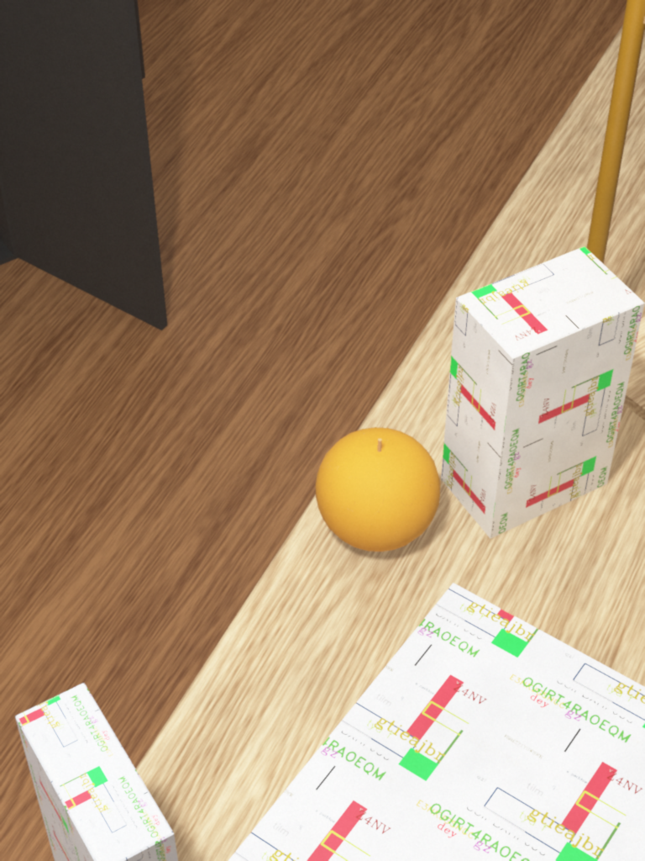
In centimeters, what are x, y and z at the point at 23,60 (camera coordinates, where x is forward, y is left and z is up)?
(205.4, 40.3, 49.9)

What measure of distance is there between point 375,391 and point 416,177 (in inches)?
19.67

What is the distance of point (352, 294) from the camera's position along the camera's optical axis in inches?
91.41

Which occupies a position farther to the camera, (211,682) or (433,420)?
(433,420)

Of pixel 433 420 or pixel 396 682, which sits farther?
pixel 433 420

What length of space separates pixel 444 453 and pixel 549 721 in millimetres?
203

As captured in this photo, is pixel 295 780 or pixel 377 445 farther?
pixel 377 445

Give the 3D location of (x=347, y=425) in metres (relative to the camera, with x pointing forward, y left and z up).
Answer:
(2.137, -0.035, 0.008)

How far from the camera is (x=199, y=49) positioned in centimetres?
277.5

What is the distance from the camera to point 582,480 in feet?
3.39

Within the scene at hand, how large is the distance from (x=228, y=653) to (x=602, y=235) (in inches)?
14.83

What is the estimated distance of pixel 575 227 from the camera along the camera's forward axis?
1245mm

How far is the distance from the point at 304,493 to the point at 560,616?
1.09 meters

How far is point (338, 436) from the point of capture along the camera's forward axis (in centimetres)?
212.1

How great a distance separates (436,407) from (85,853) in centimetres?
50.3

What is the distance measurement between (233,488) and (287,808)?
3.881 ft

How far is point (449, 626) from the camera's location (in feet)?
3.20

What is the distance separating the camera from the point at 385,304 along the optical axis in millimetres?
2306

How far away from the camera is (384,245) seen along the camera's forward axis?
2400 millimetres

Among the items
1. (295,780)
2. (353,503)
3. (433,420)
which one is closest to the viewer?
(295,780)

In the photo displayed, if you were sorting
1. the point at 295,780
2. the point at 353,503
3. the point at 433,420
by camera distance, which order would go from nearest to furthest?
the point at 295,780, the point at 353,503, the point at 433,420

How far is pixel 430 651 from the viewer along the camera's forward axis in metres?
0.96

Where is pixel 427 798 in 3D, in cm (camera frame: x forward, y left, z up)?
(89.1, -6.1, -21.5)
